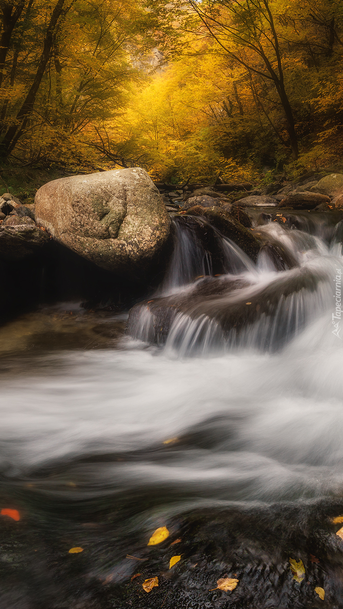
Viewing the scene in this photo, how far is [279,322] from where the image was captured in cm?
464

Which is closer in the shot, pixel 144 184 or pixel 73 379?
pixel 73 379

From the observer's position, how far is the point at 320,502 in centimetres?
169

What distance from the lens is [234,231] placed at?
6.58 m

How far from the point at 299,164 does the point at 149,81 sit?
7735mm

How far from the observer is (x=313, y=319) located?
466 centimetres

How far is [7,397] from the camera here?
12.3ft

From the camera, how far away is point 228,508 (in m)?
1.65

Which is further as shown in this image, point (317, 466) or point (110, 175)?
point (110, 175)

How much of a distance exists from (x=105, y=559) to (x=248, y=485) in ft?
3.39

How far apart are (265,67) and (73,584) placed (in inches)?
739

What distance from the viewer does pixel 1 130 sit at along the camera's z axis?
9.22 metres

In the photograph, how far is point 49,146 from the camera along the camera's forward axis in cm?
963

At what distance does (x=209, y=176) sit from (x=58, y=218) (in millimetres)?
10657

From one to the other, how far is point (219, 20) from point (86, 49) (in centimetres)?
507

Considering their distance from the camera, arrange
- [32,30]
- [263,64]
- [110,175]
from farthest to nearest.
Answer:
[263,64] → [32,30] → [110,175]

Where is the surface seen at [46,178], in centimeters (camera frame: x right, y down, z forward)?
(-372, -376, 1020)

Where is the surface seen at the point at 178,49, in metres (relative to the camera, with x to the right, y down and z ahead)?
(0.24, -8.58, 11.52)

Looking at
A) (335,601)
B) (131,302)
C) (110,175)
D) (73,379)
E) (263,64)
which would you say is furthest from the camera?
(263,64)

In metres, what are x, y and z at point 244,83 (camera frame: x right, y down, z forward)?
(3.21, -9.79, 15.16)

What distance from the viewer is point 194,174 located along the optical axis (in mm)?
15078

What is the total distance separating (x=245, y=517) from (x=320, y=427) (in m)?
1.48

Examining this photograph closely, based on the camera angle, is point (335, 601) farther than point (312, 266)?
No
